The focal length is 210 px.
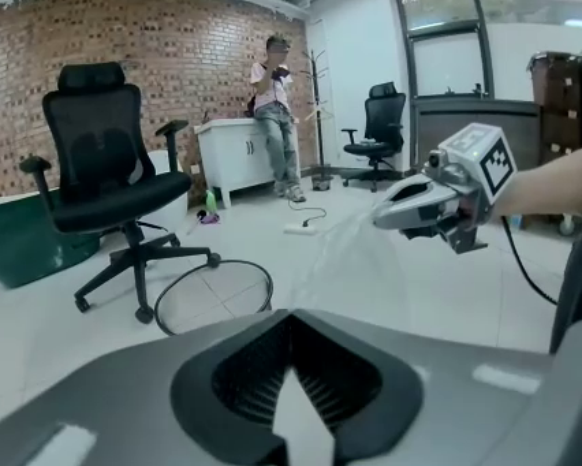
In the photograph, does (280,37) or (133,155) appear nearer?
(133,155)

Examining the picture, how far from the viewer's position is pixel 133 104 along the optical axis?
816 mm

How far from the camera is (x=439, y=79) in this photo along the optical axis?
1.716 meters

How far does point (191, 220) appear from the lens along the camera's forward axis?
1.640 m

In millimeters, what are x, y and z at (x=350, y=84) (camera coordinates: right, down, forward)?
(765, -1897, 2195)

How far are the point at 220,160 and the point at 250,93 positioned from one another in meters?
1.099

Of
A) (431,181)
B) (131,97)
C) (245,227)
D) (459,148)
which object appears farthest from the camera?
(245,227)

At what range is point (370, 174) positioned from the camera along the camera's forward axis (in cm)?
224.2

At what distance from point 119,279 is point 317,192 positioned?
179.7 centimetres

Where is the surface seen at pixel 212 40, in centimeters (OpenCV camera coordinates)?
(-86.8, -206.8, 161.3)

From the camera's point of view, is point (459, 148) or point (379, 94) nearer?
point (459, 148)

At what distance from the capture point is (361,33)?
180.4 centimetres

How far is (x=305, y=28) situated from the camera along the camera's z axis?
2268 millimetres

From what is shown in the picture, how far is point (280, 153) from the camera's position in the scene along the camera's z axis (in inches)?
67.73

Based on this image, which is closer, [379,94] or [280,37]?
[280,37]

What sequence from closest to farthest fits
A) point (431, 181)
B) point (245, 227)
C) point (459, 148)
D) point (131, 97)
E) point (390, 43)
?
point (459, 148), point (431, 181), point (131, 97), point (245, 227), point (390, 43)

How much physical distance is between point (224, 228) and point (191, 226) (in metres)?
0.328

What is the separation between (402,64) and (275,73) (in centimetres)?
152.1

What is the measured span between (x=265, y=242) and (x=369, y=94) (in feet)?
7.092

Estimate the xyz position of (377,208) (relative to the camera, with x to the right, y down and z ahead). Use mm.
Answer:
(107, -29, 241)

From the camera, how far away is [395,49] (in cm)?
165.6

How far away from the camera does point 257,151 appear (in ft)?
6.120

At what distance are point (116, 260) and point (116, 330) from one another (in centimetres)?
31.3
